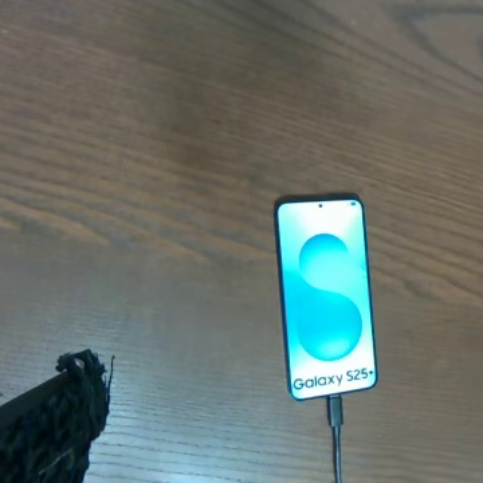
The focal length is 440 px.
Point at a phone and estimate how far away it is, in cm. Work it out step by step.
Position in the image: (319, 220)
Endpoints: (318, 195), (333, 393)
Apparent size = sqrt((333 - 318)^2 + (393 - 195)^2) = 199 px
True size: about 16.1 cm
Distance = focal length * true size / apparent size = 440 * 16.1 / 199 = 35.6 cm
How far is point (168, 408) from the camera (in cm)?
32.3
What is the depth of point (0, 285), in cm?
29.7
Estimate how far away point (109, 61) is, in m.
0.324
